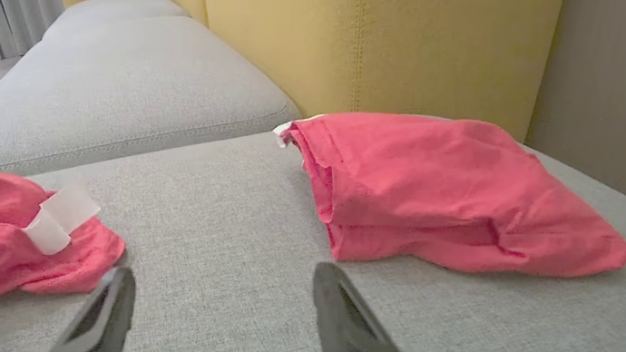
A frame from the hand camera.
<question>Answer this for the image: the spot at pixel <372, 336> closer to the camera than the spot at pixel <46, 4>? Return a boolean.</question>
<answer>true</answer>
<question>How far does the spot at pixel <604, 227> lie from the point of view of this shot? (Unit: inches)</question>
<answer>10.7 inches</answer>
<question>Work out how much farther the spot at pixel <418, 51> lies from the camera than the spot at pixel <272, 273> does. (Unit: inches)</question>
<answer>14.2 inches</answer>
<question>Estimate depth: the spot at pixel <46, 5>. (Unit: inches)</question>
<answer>118.3 inches</answer>
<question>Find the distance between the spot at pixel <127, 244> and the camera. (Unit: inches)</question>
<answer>10.3 inches</answer>
